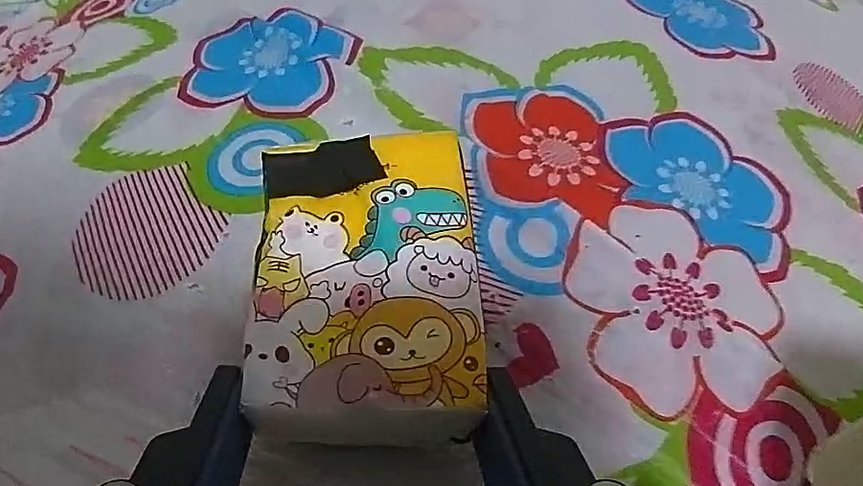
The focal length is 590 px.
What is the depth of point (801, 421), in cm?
11.9
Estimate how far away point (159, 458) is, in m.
0.09
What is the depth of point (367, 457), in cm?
12.8
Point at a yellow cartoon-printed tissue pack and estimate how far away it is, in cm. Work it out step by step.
Position in the image: (363, 336)
Edges: (254, 289), (478, 289)
Span in pixels = 478 − 254 = 224 px
True span ≈ 4.7 cm
Distance from the camera = focal length × true span ÷ span in pixels = 590 × 4.7 ÷ 224 = 12.4 cm
